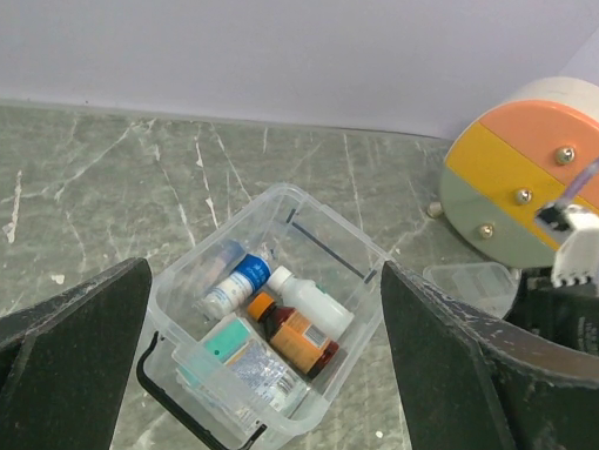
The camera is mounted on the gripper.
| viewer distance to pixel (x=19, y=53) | 0.56 m |
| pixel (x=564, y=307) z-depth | 0.38 m |
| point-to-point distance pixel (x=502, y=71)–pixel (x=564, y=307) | 0.59 m |
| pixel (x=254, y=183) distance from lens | 0.65 m |
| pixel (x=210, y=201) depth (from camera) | 0.60 m |
